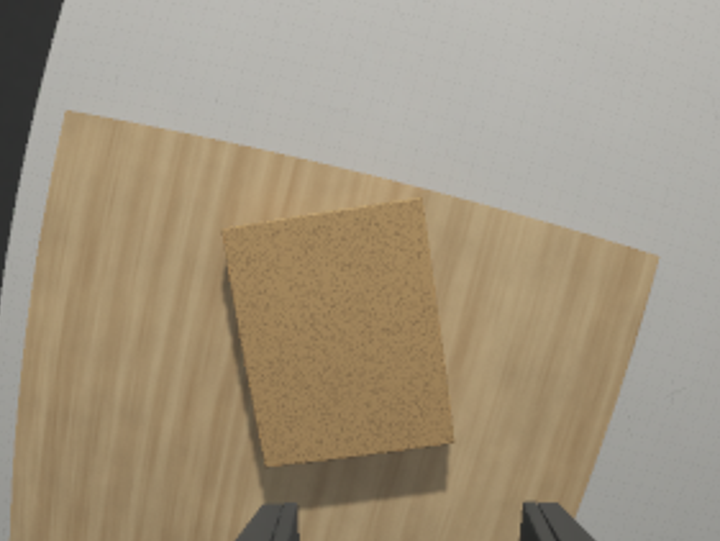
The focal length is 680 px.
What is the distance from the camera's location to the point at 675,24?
1.096ft

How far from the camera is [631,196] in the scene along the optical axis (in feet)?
1.130

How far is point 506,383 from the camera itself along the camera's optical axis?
354mm

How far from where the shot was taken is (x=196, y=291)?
355 millimetres

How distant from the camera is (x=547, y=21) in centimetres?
33.7

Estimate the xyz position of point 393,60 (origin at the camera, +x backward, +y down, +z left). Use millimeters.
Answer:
(-342, -109, -17)

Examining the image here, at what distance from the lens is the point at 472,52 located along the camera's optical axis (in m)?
0.340

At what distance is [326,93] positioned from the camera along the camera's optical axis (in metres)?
0.345

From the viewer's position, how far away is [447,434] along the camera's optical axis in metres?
0.335
